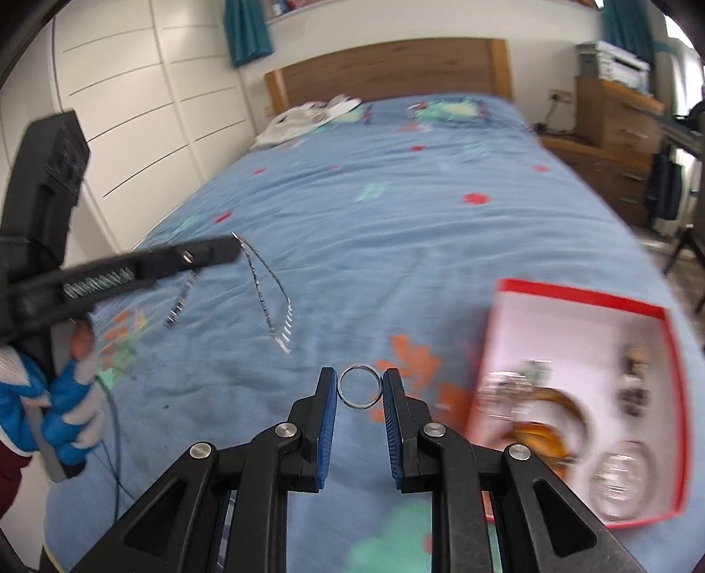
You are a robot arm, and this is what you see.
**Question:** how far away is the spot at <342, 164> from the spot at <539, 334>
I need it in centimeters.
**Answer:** roughly 65 centimeters

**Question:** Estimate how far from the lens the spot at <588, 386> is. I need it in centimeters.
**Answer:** It's about 17 centimeters away.

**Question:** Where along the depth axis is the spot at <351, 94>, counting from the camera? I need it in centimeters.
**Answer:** Looks like 147 centimeters.

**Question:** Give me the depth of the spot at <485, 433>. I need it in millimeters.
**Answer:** Its depth is about 171 millimeters.

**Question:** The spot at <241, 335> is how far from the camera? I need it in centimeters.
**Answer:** Roughly 30 centimeters from the viewpoint.

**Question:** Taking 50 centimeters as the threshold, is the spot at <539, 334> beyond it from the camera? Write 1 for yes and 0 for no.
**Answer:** 0

